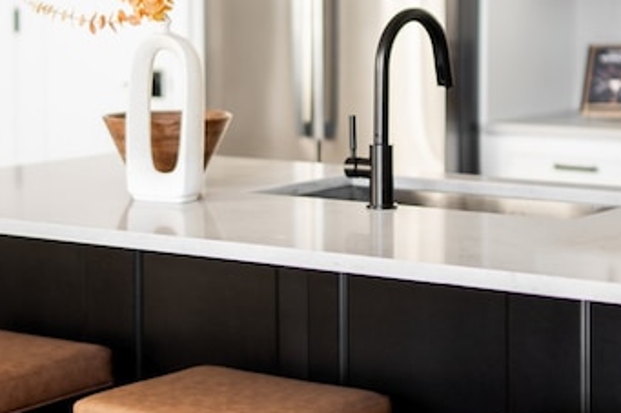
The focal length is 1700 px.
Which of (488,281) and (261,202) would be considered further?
(261,202)

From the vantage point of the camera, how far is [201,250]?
9.77ft

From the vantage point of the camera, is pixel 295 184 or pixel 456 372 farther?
pixel 295 184

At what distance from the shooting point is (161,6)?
3423mm

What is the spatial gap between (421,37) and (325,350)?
215 cm

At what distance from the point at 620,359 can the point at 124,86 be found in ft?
11.7

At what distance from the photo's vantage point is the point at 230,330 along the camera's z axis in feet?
11.1

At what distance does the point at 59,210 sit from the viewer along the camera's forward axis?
3.36m

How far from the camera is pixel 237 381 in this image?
3.08m

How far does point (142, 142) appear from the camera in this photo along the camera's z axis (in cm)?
346

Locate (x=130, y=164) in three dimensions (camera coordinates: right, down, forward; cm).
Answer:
(-37, -9, 349)

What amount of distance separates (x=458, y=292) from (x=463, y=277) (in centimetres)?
41

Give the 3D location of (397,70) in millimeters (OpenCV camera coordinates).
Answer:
(271, -423, 5255)

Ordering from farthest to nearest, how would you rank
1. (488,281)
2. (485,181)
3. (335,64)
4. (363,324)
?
1. (335,64)
2. (485,181)
3. (363,324)
4. (488,281)

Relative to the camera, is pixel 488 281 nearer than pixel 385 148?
Yes

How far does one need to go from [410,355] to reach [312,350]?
0.22 metres

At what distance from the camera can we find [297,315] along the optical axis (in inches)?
129

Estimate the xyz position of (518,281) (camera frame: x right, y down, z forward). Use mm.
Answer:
(316, 114, 2582)

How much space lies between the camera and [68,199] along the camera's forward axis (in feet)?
11.6

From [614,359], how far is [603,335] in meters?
0.04

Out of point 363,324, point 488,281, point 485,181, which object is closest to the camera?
point 488,281

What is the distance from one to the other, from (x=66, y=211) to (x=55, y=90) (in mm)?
3190

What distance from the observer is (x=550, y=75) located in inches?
225
